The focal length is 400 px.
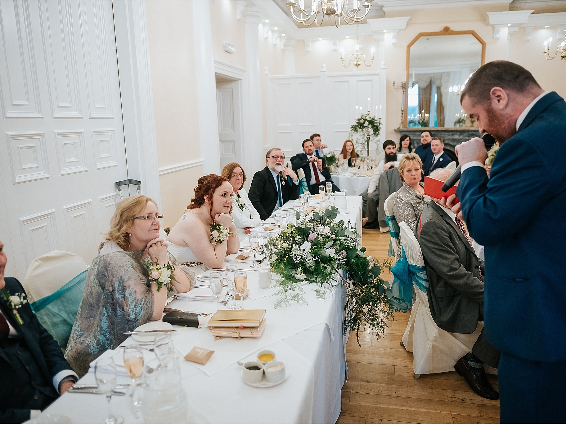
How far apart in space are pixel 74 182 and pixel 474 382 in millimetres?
3256

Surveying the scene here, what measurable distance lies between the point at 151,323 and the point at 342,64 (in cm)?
951

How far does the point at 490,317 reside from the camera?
147cm

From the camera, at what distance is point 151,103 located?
4052 mm

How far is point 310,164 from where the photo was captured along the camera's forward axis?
6.28 metres

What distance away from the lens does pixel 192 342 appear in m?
1.60

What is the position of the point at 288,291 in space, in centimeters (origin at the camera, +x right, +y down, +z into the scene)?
(3, 40, 203)

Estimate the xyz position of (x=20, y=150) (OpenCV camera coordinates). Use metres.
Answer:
(-1.77, -0.41, 2.71)

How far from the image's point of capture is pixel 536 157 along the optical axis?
125 cm

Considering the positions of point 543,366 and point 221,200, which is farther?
point 221,200

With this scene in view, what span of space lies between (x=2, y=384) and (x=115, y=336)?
497mm

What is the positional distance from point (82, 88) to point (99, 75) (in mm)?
297

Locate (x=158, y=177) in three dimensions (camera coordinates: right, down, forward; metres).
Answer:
(-1.33, -0.37, 4.26)

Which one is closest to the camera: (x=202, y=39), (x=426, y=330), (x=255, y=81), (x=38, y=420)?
(x=38, y=420)

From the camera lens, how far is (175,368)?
3.70 feet

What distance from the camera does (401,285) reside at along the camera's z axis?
2722mm

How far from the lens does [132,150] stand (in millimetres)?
3951

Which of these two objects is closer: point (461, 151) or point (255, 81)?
point (461, 151)

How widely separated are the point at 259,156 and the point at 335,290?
597 cm

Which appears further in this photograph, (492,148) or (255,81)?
(255,81)

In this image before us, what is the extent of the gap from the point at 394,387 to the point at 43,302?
207 cm

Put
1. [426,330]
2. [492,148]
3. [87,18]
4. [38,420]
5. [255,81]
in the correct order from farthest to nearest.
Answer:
[255,81] > [492,148] > [87,18] > [426,330] > [38,420]

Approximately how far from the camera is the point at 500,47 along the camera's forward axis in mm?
8574
